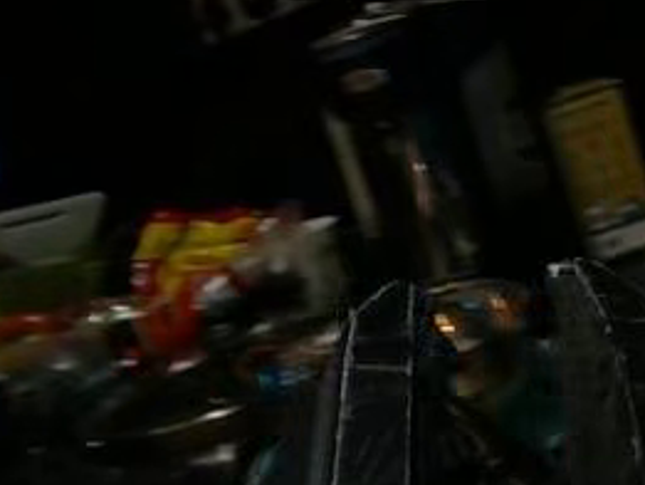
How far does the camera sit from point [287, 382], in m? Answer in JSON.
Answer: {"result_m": 0.585}
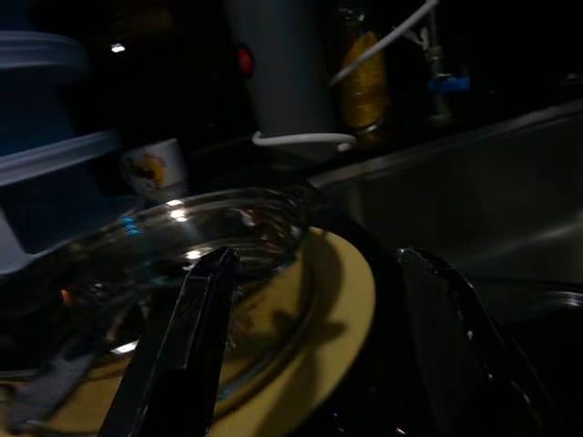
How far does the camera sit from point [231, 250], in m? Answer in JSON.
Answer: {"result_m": 0.105}
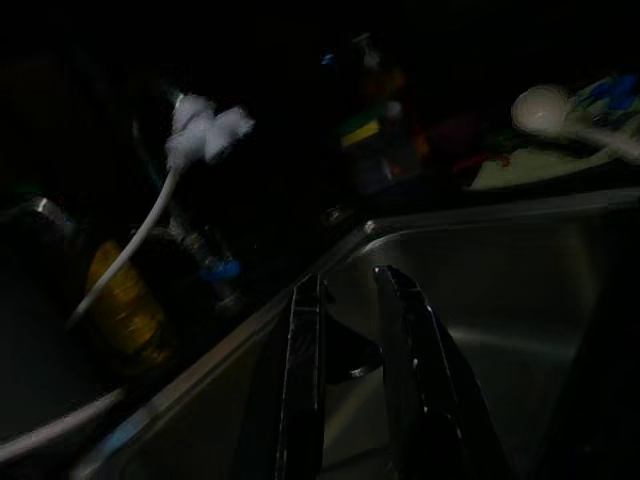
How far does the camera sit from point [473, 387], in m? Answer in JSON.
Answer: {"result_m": 0.070}
